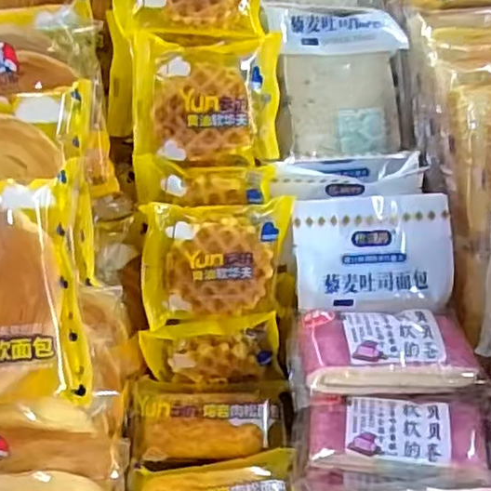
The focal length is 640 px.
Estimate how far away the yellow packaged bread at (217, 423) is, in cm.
49.9
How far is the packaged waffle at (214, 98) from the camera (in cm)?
49.1
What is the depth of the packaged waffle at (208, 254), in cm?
48.4
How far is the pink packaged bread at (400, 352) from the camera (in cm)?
46.5
